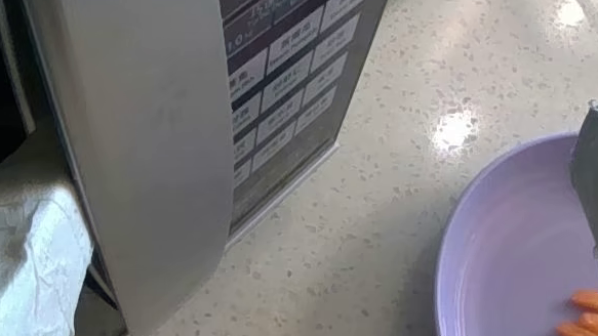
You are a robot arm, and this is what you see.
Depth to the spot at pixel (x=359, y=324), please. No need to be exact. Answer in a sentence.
As far as I can tell, the spot at pixel (x=359, y=324) is 0.30 metres from the camera.
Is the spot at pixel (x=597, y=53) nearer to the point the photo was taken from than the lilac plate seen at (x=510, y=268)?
No
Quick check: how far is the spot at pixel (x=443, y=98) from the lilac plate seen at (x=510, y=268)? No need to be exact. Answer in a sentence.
The distance from the spot at pixel (x=443, y=98) to the lilac plate seen at (x=510, y=268) is 0.09 metres.
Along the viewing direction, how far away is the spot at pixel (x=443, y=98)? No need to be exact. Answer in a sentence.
The spot at pixel (x=443, y=98) is at a depth of 0.35 metres.
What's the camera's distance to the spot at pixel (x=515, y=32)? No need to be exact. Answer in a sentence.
The depth at the spot at pixel (x=515, y=32) is 0.38 metres.
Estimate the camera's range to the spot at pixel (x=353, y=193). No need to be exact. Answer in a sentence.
The spot at pixel (x=353, y=193) is at a depth of 0.32 metres.
